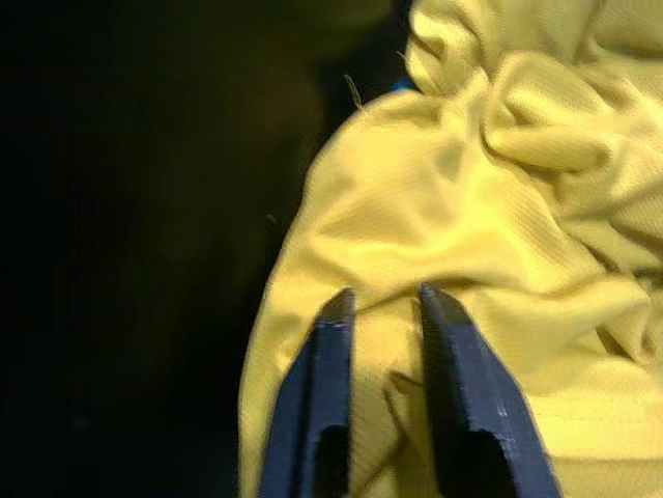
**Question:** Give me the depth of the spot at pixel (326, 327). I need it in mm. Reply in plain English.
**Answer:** The z-distance from the camera to the spot at pixel (326, 327) is 87 mm.

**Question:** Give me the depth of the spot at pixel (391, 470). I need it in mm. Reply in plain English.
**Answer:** The z-distance from the camera to the spot at pixel (391, 470) is 94 mm.

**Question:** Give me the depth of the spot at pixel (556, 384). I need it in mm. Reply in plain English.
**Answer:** The z-distance from the camera to the spot at pixel (556, 384) is 112 mm.

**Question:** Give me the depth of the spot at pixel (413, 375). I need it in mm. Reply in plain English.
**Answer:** The z-distance from the camera to the spot at pixel (413, 375) is 98 mm.

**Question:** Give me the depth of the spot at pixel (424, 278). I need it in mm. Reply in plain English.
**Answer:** The z-distance from the camera to the spot at pixel (424, 278) is 110 mm.

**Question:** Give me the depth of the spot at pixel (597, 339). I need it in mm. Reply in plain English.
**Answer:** The z-distance from the camera to the spot at pixel (597, 339) is 121 mm.

